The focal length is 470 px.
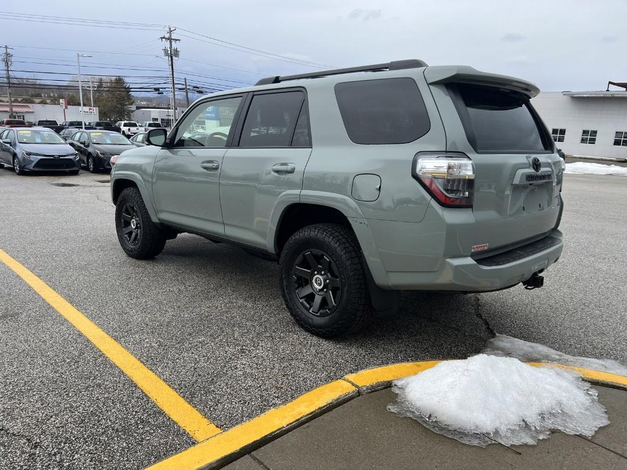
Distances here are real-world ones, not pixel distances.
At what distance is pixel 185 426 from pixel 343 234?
155 centimetres

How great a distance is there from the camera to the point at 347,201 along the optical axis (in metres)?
3.12

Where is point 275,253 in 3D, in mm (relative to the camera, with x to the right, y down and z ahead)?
(-309, 151, 3818)

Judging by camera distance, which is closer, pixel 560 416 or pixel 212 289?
pixel 560 416

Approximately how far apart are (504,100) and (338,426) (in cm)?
245

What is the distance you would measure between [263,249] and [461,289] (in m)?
1.67

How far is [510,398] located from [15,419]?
8.57 feet

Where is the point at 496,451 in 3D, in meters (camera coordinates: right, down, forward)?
(0.86, 1.01, 2.21)

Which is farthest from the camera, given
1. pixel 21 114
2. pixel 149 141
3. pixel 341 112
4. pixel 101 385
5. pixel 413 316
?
pixel 21 114

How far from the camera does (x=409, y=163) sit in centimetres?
283

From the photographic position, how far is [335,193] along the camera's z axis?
3188 millimetres

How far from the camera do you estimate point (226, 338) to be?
3502mm

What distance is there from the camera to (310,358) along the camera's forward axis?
321 centimetres

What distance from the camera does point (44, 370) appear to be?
117 inches

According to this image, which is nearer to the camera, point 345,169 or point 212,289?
point 345,169

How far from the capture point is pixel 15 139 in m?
15.4

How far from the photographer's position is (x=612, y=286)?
193 inches

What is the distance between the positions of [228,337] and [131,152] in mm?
2975

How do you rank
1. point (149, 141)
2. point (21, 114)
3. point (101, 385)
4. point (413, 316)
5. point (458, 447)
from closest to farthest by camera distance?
point (458, 447), point (101, 385), point (413, 316), point (149, 141), point (21, 114)

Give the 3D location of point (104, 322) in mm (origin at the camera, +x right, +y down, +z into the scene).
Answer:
(-1651, 689, 3738)

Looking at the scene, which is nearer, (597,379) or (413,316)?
(597,379)

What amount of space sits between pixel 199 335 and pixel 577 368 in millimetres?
2616

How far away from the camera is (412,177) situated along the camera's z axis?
2812 mm
